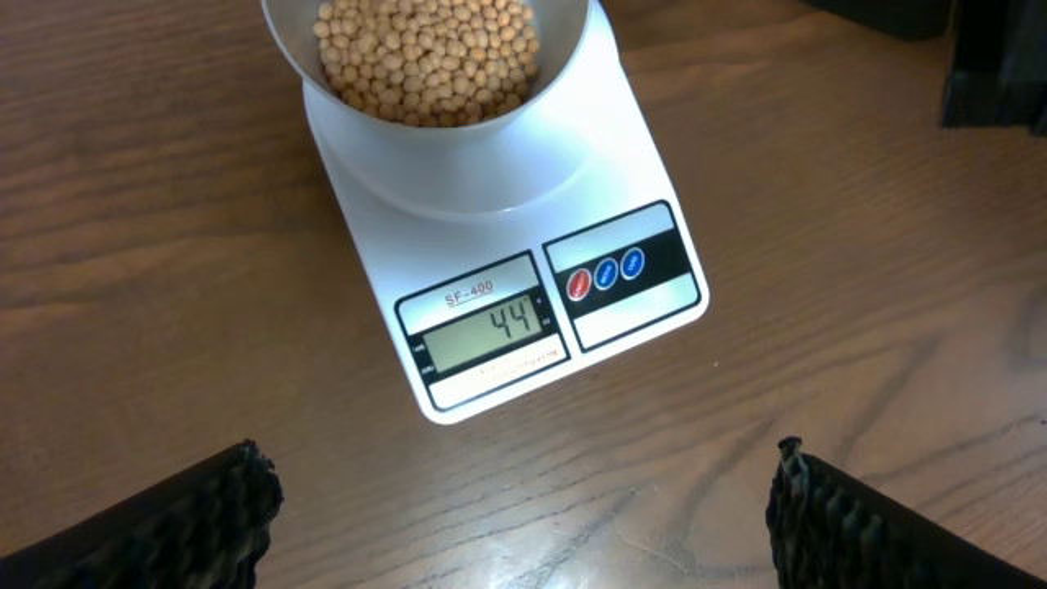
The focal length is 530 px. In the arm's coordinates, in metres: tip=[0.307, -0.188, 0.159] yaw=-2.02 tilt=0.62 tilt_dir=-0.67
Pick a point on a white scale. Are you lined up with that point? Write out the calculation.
White scale: pixel (517, 226)
Going straight down, the gripper lands at: (474, 416)
Offset right in the picture ~ 0.017 m
Offset up in the picture ~ 0.087 m
Picture right, in the arm's axes = (cos(yaw), sin(yaw)) = (cos(-2.02), sin(-2.02)) = (-0.434, -0.901)
Picture up, in the arm's axes = (-sin(yaw), cos(yaw)) = (0.901, -0.434)
Move = offset right * picture right + offset up * picture up = 0.017 * (-0.434, -0.901) + 0.087 * (0.901, -0.434) = (0.071, -0.053) m
New position = tip + move = (0.307, -0.188) + (0.071, -0.053) = (0.378, -0.241) m
Distance to move = sqrt(0.071**2 + (-0.053)**2) = 0.089 m
Lined up (within 0.02 m)? 0.089 >= 0.02, so no
